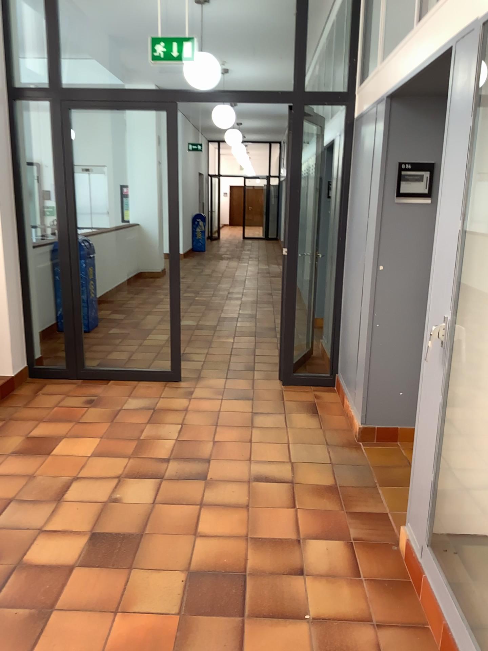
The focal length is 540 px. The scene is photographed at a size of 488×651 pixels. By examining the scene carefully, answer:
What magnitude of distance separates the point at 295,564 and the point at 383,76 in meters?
2.49

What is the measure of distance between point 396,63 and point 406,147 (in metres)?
0.61

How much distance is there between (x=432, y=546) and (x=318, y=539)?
515mm

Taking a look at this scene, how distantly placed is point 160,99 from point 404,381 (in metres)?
2.77

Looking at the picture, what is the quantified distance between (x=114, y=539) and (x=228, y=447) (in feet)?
3.62

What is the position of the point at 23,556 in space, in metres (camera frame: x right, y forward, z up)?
(-0.98, 2.39, -1.06)

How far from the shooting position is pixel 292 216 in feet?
14.8

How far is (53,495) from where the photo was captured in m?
2.88

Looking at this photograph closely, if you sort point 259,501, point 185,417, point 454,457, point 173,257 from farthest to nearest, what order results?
point 173,257 > point 185,417 > point 259,501 > point 454,457

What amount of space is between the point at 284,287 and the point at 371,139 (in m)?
1.51

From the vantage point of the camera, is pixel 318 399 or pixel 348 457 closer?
pixel 348 457

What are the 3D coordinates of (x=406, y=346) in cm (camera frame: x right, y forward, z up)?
(107, 352, -18)

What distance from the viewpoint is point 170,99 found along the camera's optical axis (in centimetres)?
415

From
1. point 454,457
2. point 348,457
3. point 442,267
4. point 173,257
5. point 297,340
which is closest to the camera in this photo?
point 442,267

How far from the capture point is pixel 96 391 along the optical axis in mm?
4379

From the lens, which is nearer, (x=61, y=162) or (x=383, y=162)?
(x=383, y=162)

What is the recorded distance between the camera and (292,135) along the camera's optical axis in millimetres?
4254

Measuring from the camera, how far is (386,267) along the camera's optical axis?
3.44 metres

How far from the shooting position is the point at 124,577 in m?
2.27

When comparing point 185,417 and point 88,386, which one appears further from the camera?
point 88,386

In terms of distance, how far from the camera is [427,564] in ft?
7.22

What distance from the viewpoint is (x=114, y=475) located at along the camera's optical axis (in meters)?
3.09

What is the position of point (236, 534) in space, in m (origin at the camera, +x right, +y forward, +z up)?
(-0.03, 2.58, -1.03)
